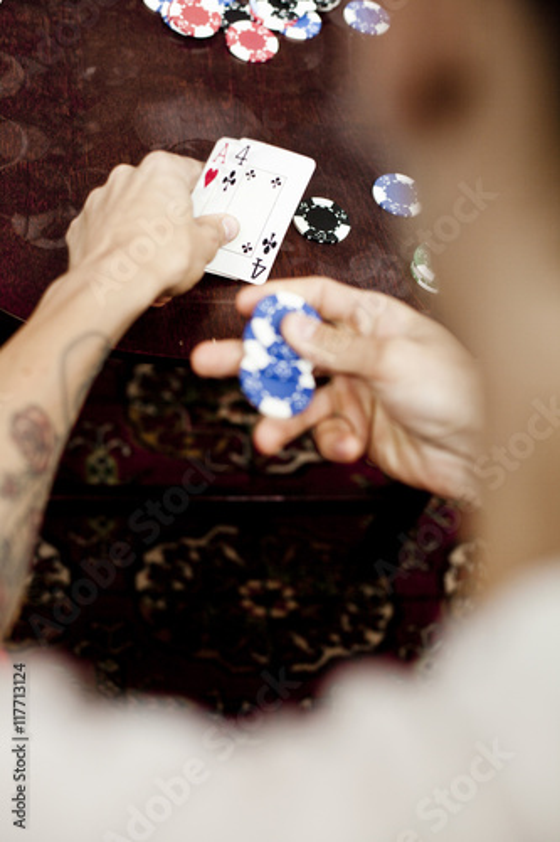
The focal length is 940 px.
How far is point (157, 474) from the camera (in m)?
0.83
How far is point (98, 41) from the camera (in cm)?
68.9
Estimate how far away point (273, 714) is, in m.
0.74
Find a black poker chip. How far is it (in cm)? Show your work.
Pixel: (322, 219)
Opposite edges: (296, 211), (348, 231)
Span in pixels = √((348 − 296)² + (231 − 211)²) = 56 px
Actual span ≈ 3.8 cm
Depth = focal length × actual span ÷ span in pixels = 940 × 3.8 ÷ 56 = 63.8 cm
